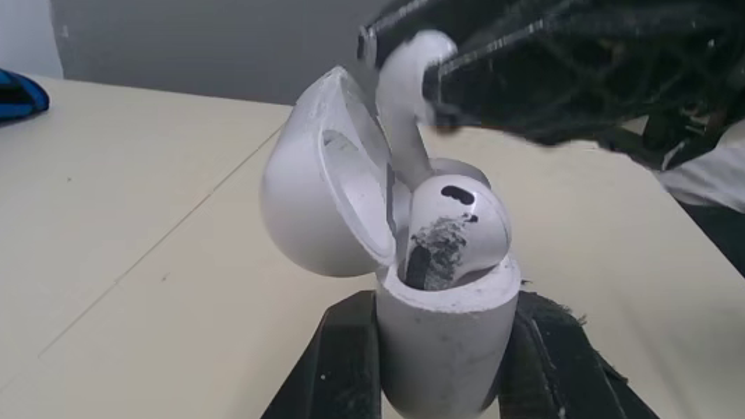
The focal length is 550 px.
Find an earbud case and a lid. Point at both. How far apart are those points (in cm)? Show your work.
Earbud case: pixel (445, 373), depth ~ 7.5 cm
Lid: pixel (311, 176), depth ~ 6.9 cm
Difference across the image ~ 3.1 cm
Depth difference = 7.5 - 6.9 = 0.6 cm
Straight-line distance = sqrt(difference across the image**2 + depth difference**2) = sqrt(3.1**2 + 0.6**2) = 3.2 cm
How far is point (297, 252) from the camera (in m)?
0.075
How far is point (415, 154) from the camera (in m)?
0.083
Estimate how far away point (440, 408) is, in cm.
8.0
